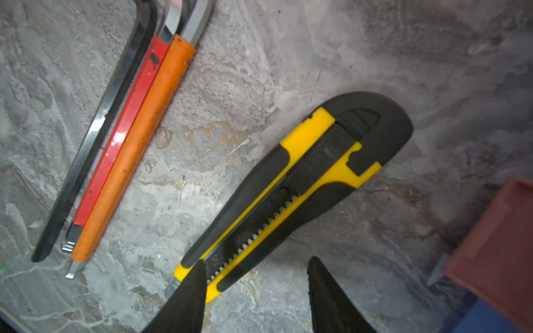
### camera view, up or down, to get the fingers pointed at the yellow-and-black plastic utility knife at (290,185)
That's a move up.

### Can you confirm the yellow-and-black plastic utility knife at (290,185) lies to the right of the end effector?
yes

### Along the direction of approach, how far does the yellow-and-black plastic utility knife at (290,185) lie ahead of the tips? I need it in cm.
About 1.6 cm, forward only.

